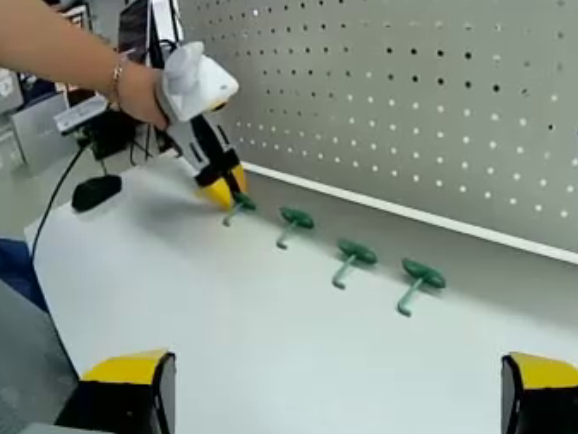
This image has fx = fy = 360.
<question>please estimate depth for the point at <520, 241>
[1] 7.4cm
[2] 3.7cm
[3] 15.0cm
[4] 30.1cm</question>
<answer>4</answer>
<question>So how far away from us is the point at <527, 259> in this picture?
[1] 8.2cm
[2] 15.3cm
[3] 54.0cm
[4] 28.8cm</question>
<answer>4</answer>
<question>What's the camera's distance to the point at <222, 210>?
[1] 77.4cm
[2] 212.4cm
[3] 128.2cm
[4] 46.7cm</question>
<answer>4</answer>
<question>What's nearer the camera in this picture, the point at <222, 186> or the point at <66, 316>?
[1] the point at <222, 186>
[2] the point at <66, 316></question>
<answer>2</answer>
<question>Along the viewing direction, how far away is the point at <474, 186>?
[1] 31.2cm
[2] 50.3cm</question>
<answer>1</answer>
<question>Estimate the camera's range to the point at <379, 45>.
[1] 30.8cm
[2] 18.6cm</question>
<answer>1</answer>
